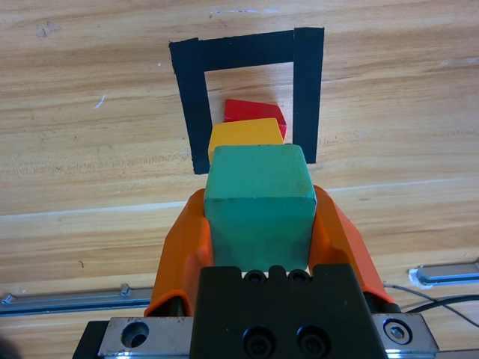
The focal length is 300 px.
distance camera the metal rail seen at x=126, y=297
Approx. 0.322 metres.
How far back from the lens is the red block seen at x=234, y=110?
Approx. 0.205 metres.
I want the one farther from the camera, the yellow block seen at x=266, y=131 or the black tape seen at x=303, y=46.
The black tape.
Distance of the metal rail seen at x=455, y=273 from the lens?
Approx. 0.311 metres.
